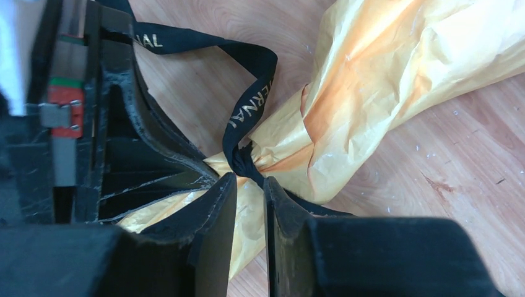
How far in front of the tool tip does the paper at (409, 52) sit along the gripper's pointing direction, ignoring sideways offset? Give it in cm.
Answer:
Close to 4.4 cm.
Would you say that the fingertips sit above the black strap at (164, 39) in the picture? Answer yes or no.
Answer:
No.
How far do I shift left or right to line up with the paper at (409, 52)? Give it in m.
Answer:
It comes to 0.083 m to the right.
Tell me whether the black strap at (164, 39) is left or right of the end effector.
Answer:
Left!
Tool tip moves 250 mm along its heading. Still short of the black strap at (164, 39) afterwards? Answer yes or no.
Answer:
no
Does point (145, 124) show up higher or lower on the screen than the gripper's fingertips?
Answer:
Point (145, 124) is higher in the photo.
